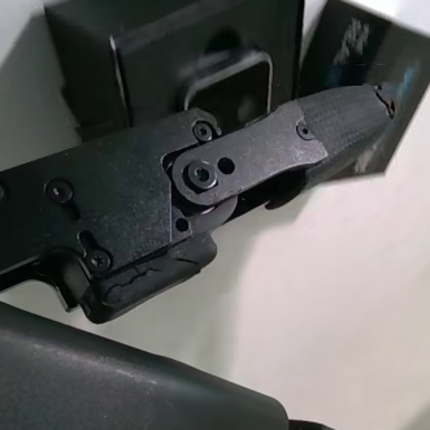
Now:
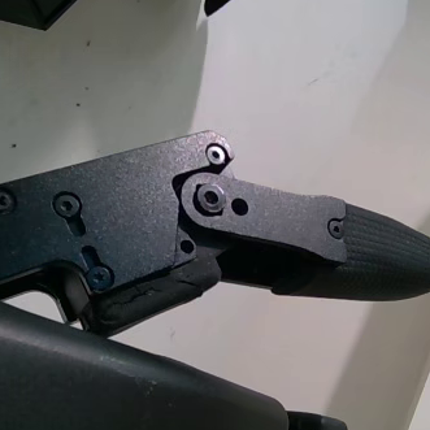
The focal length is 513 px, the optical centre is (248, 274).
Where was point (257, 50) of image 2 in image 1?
[348, 224]
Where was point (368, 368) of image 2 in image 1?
out of view
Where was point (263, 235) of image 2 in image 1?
moved
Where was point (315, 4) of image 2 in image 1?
[414, 187]
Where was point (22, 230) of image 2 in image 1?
on the gripper
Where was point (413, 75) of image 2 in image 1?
out of view
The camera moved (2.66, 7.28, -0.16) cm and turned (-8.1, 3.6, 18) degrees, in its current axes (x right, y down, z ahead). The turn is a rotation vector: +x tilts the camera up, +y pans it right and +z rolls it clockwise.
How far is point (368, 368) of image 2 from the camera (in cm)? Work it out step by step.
Match in image 1: out of view, so can't triangulate
Depth ~ 80.3 cm
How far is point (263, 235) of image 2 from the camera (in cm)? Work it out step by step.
Match in image 1: it moved, so can't triangulate
Depth ~ 9.4 cm
